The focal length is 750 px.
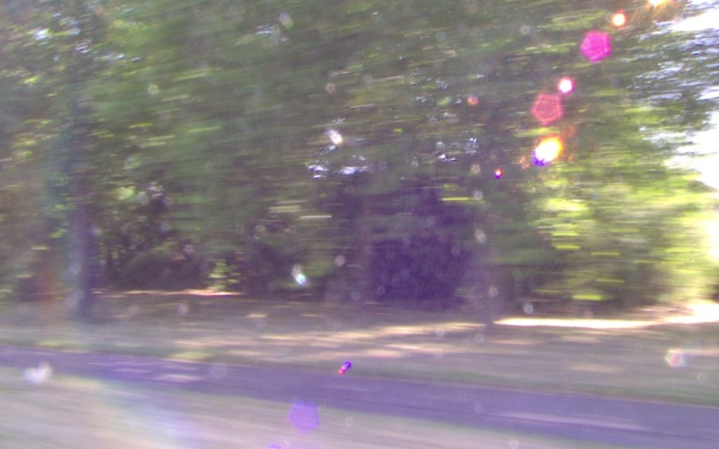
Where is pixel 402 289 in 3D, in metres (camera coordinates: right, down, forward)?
(1.78, 2.59, 30.89)

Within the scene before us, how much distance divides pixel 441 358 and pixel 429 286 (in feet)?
57.6

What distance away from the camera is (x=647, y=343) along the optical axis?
14406mm

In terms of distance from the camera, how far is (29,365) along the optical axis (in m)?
12.8

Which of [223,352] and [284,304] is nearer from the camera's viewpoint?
[223,352]

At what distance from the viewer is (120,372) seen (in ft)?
38.9

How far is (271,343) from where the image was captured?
15.0 metres

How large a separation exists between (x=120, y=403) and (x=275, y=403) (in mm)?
1648

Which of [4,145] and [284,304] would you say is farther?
[284,304]

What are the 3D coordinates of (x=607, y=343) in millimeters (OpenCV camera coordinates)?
(4749, 2198, 14019)

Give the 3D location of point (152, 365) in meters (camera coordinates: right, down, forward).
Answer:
(-3.38, 2.24, 12.52)

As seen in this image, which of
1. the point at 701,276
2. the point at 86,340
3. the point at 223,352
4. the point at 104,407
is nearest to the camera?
the point at 104,407

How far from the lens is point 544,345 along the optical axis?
1398cm

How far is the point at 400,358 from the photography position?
40.4 ft

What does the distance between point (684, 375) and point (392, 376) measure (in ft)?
13.4

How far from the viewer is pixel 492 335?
1494 centimetres

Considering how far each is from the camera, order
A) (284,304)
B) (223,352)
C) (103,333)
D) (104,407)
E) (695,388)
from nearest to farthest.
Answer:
(104,407) < (695,388) < (223,352) < (103,333) < (284,304)

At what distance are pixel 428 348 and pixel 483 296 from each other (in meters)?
2.43

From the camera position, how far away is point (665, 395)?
8.68 m

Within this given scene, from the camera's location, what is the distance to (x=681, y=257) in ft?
76.3

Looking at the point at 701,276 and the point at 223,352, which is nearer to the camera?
the point at 223,352

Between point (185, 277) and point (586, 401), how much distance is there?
3961 cm

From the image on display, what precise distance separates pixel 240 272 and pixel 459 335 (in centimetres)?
2709
